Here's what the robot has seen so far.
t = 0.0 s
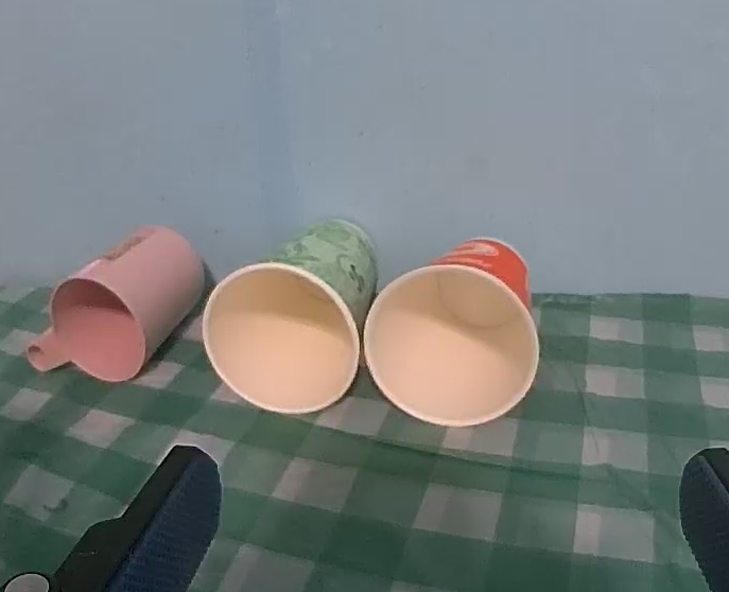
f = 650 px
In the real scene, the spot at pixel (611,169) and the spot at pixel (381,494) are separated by 0.242 meters, point to point.
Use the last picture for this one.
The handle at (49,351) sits 0.397 meters from the camera.
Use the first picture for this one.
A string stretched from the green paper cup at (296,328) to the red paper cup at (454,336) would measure 0.099 meters.
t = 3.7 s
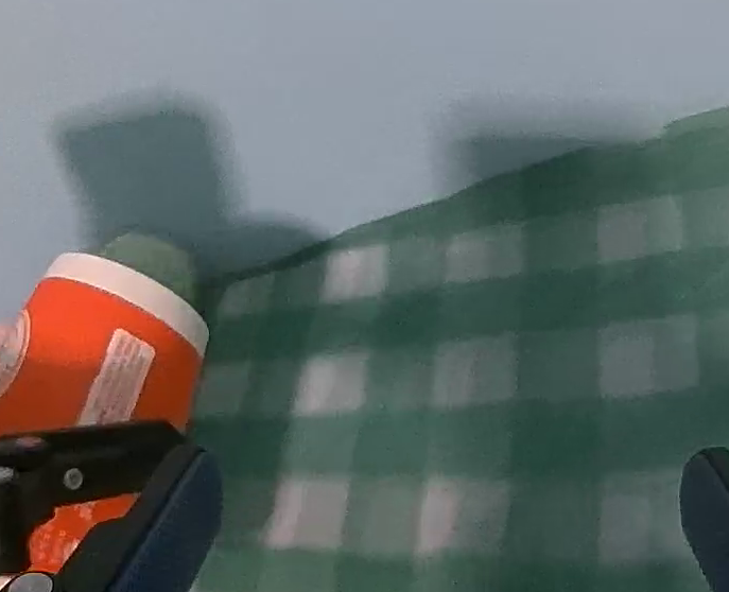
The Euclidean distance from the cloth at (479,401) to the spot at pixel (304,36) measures 0.156 meters.
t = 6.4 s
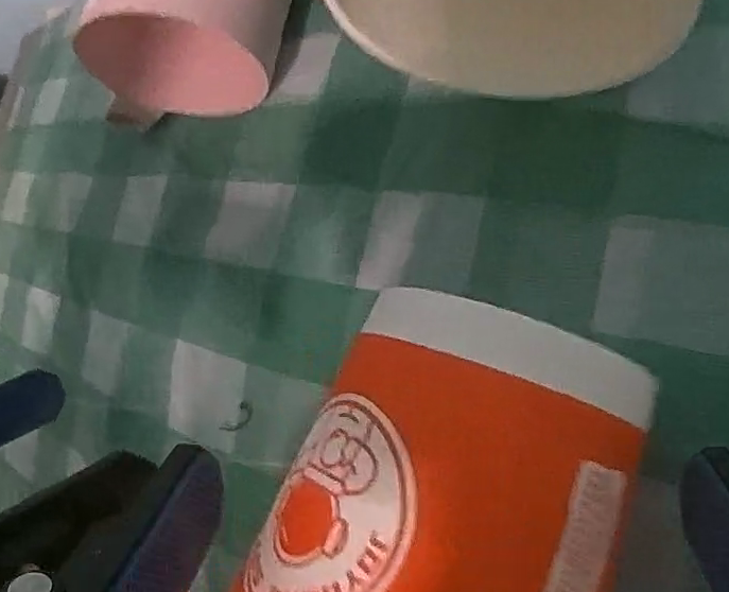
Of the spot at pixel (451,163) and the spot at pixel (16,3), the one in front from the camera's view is the spot at pixel (451,163).
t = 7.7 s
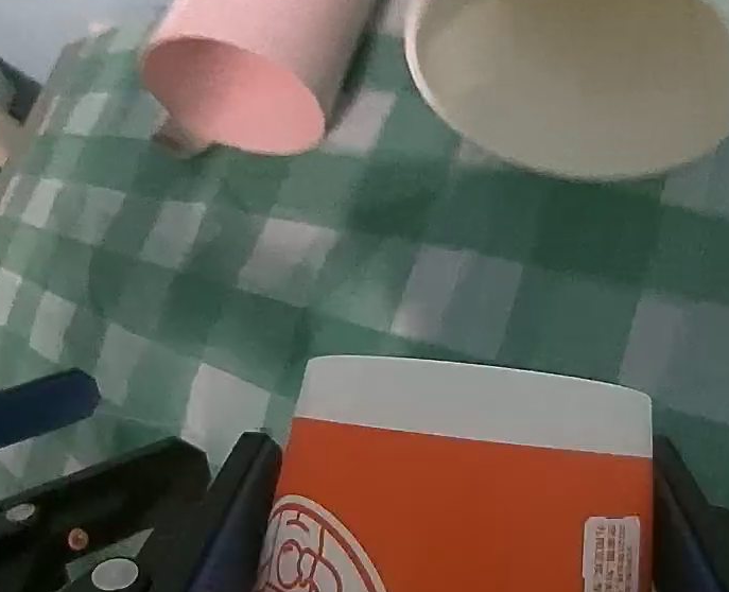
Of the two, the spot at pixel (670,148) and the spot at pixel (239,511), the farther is the spot at pixel (670,148).
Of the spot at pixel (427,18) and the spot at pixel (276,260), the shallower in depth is the spot at pixel (427,18).
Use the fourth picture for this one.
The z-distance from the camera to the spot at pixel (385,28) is 0.249 meters.
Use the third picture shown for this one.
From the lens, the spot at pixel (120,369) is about 0.241 meters away.
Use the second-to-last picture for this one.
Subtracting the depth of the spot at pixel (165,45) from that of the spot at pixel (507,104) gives -0.068 meters.
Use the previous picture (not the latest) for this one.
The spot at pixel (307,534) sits 0.100 meters from the camera.
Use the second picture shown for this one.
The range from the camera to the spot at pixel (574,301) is 0.241 meters.
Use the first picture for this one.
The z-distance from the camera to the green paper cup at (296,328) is 0.397 meters.
